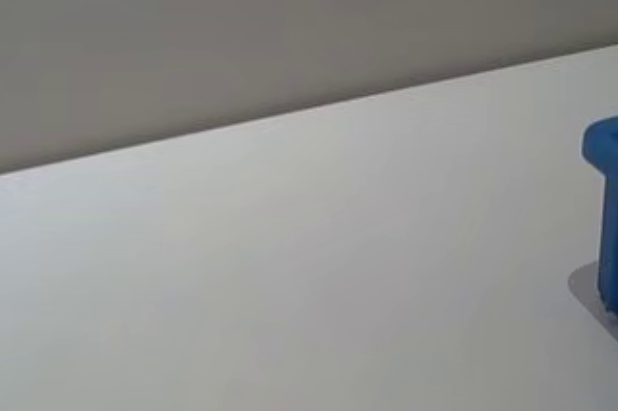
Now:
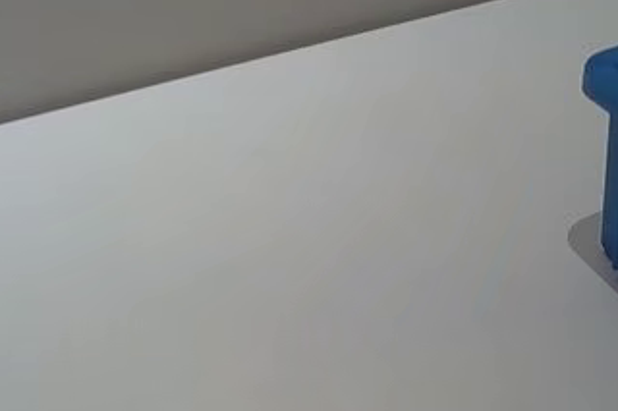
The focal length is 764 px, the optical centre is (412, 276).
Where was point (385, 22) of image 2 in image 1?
[410, 82]
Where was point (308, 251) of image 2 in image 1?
[334, 286]
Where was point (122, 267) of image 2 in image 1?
[169, 293]
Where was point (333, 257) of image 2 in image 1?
[357, 292]
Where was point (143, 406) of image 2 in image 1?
out of view
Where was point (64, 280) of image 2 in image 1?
[117, 303]
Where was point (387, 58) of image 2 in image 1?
[411, 116]
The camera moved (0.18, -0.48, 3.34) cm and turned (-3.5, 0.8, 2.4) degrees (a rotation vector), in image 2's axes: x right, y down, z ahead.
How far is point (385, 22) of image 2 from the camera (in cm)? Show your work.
Match in image 1: (410, 82)
Lens distortion: small
With the camera's turn undone = (410, 82) rotated by (3.5, -0.8, -2.4) degrees = (390, 32)
Disparity in y = 32 - 22 = 10 px
Pixels from centre = 32 - 276 = -244 px
Depth = (focal length * move down - pixels from centre * move ahead) / disparity = (764 * (-0.48) - (-244) * 3.34) / 10 = (-366.72 - (-814.96)) / 10 = 448.24 / 10 = 44.8 cm
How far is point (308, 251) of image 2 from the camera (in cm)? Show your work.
Match in image 1: (334, 286)
Lens distortion: small
With the camera's turn undone = (334, 286) rotated by (3.5, -0.8, -2.4) degrees = (323, 243)
Disparity in x = 323 - 308 = 15 px
Pixels from centre = 323 - 412 = -89 px
Depth = (focal length * move right - pixels from centre * move ahead) / disparity = (764 * 0.18 - (-89) * 3.34) / 15 = (137.52 - (-297.26)) / 15 = 434.78 / 15 = 29.0 cm
